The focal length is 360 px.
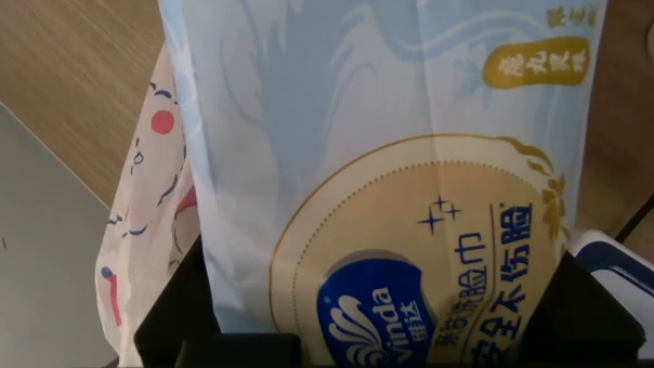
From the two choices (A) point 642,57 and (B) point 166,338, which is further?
(A) point 642,57

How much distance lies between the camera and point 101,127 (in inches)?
12.41

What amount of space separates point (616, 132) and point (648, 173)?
38mm

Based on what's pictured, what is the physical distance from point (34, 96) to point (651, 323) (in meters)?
0.50

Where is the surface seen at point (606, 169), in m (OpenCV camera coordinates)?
(0.221, -0.012, 0.275)

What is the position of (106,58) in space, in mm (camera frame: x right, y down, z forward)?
(-203, -115, 325)

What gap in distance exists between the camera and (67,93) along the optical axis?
0.32 metres

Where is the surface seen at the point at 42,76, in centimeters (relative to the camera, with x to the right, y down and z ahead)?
(-26.6, -10.1, 33.0)

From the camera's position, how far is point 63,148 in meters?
0.32

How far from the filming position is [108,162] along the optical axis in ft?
1.01

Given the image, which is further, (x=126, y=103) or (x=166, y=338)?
(x=126, y=103)

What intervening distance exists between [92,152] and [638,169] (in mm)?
453

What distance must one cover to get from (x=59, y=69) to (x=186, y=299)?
1.181 feet

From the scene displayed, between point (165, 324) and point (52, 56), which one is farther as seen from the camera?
point (52, 56)

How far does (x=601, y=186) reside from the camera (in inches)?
10.83

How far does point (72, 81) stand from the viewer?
12.81 inches

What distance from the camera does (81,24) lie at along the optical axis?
33.3 cm

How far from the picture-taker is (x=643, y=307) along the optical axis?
19.4cm

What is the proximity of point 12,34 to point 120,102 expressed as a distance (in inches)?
5.52

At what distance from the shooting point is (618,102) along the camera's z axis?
28.1 centimetres

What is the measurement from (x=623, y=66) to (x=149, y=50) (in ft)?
1.33
